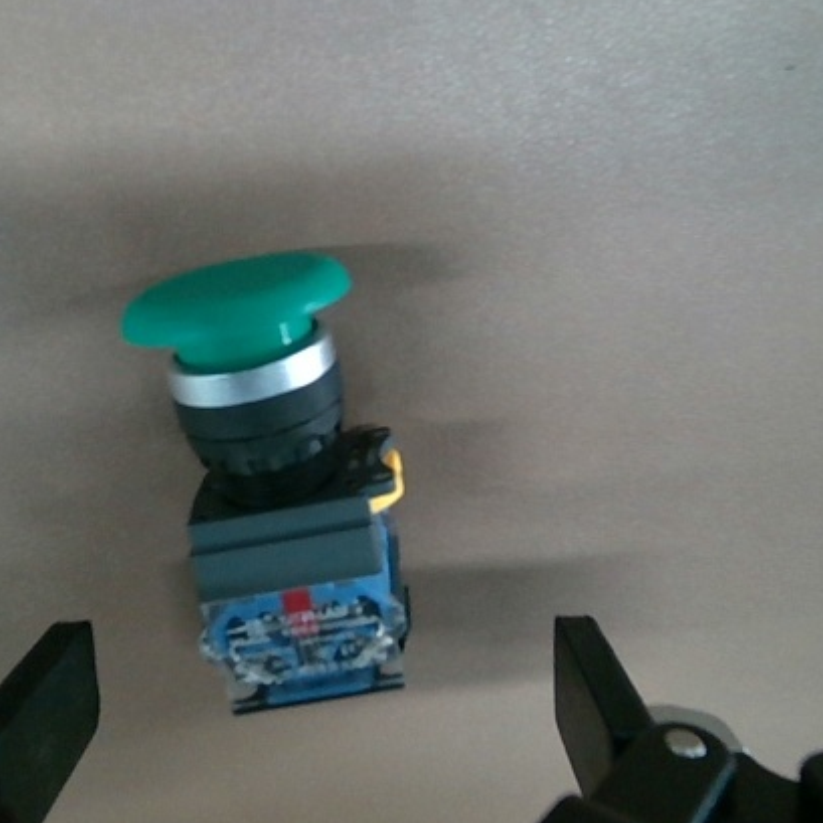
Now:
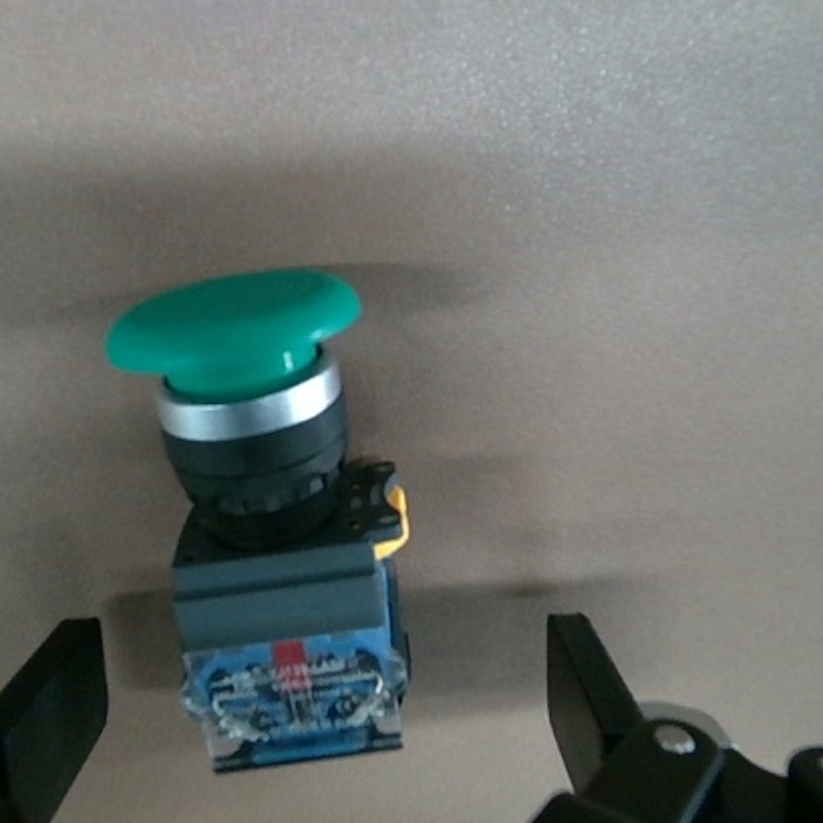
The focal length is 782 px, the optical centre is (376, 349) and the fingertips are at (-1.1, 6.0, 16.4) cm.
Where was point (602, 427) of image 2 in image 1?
[583, 390]
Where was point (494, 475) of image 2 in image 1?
[483, 438]
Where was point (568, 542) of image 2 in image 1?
[556, 499]
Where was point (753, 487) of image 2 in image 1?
[729, 443]
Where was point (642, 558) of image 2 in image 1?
[627, 512]
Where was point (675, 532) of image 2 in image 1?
[657, 487]
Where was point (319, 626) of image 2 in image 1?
[323, 575]
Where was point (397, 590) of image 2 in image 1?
[397, 548]
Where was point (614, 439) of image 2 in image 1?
[595, 401]
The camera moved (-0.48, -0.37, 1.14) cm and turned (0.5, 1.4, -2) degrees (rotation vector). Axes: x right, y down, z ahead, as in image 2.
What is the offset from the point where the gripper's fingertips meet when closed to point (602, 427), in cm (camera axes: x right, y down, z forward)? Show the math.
In image 1: (583, 390)
Lens distortion: small
With the camera's turn undone = (583, 390) rotated by (-0.5, -1.4, 2) degrees = (561, 403)
Shift in x = 561 - 602 = -41 px
Pixels from centre = 561 - 376 = 185 px
Depth = (focal length * move right - pixels from centre * move ahead) / shift = (782 * (-0.48) - 185 * 1.14) / (-41) = (-375.36 - 210.9) / (-41) = -586.26 / (-41) = 14.3 cm
Right of the camera = (x - centre x) * depth / focal length = (602 - 376) * 14.3 / 782 = 4.1 cm
Down from the camera = (y - centre y) * depth / focal length = (427 - 349) * 14.3 / 782 = 1.4 cm
Offset = (right, down, depth) - fingertips = (4.1, 1.4, 14.3) - (-1.1, 6.0, 16.4) = (5.2, -4.6, -2.1) cm
Would the fingertips close on that exact spot? no
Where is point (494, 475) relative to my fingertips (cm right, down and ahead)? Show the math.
In image 1: (483, 438)
Lens distortion: small
With the camera's turn undone = (483, 438) rotated by (-0.5, -1.4, 2) degrees = (460, 448)
Shift in x = 460 - 494 = -34 px
Pixels from centre = 460 - 376 = 84 px
Depth = (focal length * move right - pixels from centre * move ahead) / shift = (782 * (-0.48) - 84 * 1.14) / (-34) = (-375.36 - 95.76) / (-34) = -471.12 / (-34) = 13.9 cm
Right of the camera = (x - centre x) * depth / focal length = (494 - 376) * 13.9 / 782 = 2.1 cm
Down from the camera = (y - centre y) * depth / focal length = (475 - 349) * 13.9 / 782 = 2.2 cm
Offset = (right, down, depth) - fingertips = (2.1, 2.2, 13.9) - (-1.1, 6.0, 16.4) = (3.2, -3.8, -2.5) cm
Would the fingertips close on that exact spot? no
